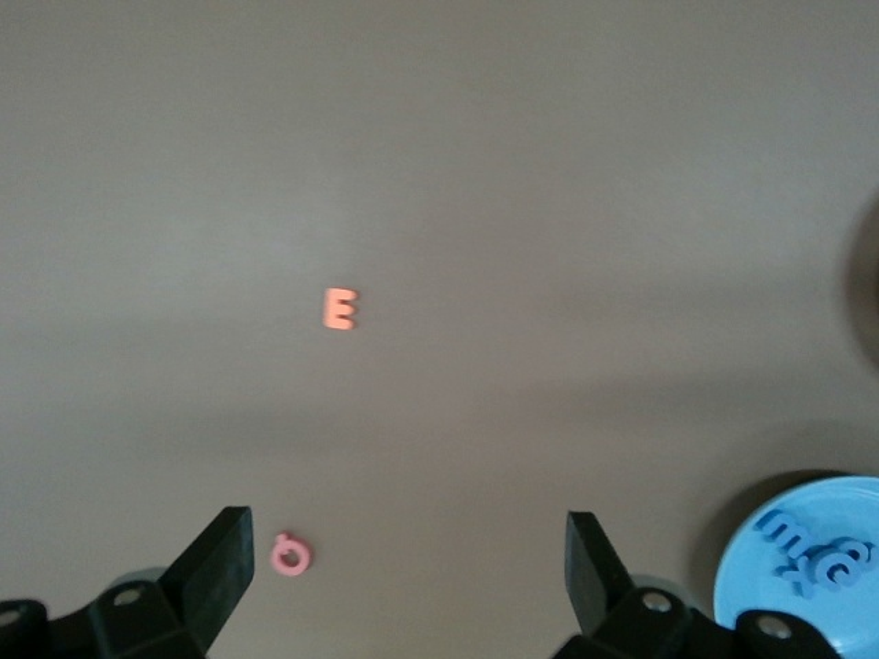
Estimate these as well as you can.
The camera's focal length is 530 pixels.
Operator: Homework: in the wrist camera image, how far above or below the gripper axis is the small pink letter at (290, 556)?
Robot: 15.5 centimetres down
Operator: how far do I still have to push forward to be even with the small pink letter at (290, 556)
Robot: 28.2 centimetres
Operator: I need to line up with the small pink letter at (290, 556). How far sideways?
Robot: 12.3 centimetres to the left
